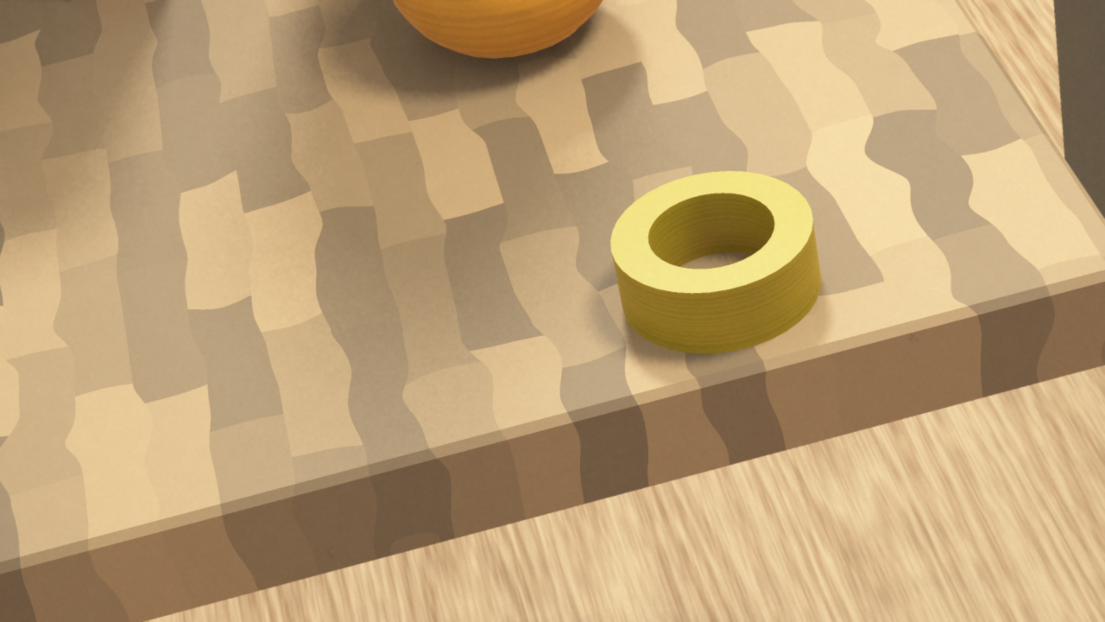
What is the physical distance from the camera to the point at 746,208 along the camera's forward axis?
69.2cm

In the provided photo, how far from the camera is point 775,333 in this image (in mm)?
672

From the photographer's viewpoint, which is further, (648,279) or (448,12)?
(448,12)

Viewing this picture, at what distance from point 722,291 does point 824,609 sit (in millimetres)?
1020

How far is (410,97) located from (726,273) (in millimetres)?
160

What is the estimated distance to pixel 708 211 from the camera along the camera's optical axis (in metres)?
0.696

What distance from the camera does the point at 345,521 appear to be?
66.6 cm

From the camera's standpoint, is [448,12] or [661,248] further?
[448,12]

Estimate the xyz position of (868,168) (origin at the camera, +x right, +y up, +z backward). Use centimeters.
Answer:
(8.4, 3.8, -72.2)

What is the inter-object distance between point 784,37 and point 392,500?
0.200m

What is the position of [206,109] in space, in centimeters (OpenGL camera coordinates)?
(-10.2, 6.0, -80.4)

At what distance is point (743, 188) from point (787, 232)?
0.078ft

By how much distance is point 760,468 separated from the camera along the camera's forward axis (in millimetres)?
1768

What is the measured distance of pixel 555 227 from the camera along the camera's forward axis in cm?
72.6

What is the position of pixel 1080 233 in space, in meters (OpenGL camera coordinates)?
(0.133, 0.019, -0.684)

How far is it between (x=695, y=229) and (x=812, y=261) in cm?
3.7

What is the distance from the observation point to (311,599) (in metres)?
1.742

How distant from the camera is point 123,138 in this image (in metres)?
0.799

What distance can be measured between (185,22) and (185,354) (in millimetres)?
173

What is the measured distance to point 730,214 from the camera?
2.282 feet
